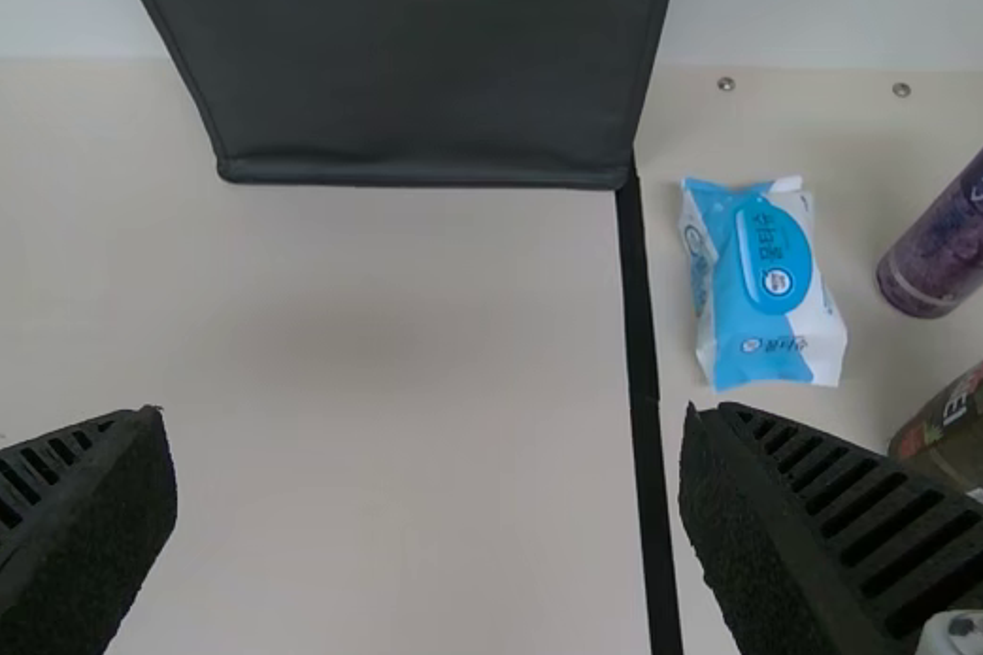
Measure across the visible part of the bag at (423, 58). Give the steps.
True span ≈ 29.1 cm
Opposite edges: (172, 58), (653, 58)
Span in pixels = 653 - 172 = 481 px
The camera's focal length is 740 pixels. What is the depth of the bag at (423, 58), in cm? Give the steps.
Distance = focal length * true span / span in pixels = 740 * 29.1 / 481 = 44.8 cm
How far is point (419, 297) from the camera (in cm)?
50.2
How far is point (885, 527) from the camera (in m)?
0.082
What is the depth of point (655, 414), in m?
0.469
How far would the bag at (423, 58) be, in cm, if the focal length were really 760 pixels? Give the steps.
Distance = focal length * true span / span in pixels = 760 * 29.1 / 481 = 46.0 cm
